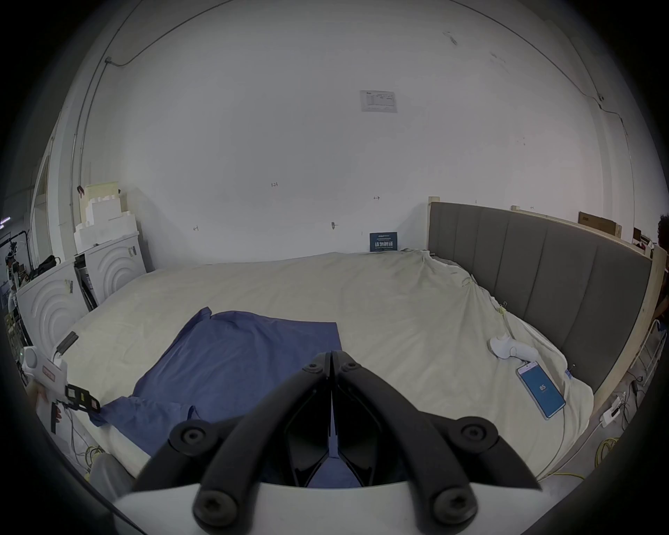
**From this vantage point, how far off is the surface at x=508, y=295? Use a full sentence.**
The surface at x=508, y=295 sits 0.452m from the camera.

**Identify whichever of the surface at x=470, y=242 and the surface at x=375, y=237 lies farther from the camera. Use a full sentence.**
Ranking the surface at x=470, y=242 and the surface at x=375, y=237 by depth, the farther comes out as the surface at x=375, y=237.

**Could you estimate how far the surface at x=360, y=159 is from the camera? Use a full sentence.**
The camera's distance to the surface at x=360, y=159 comes out to 1.050m.

**How far back from the lens is the surface at x=251, y=199? Use a full sentence.**
In this image, the depth of the surface at x=251, y=199 is roughly 1.122m.

**Guess how far the surface at x=261, y=359 is from the lens. Use a full sentence.**
Relative to the camera, the surface at x=261, y=359 sits at a depth of 0.406m.

**what is distance of the surface at x=390, y=274 to the camera
Use a full sentence.**
Along the camera's viewing axis, the surface at x=390, y=274 is 0.809m out.

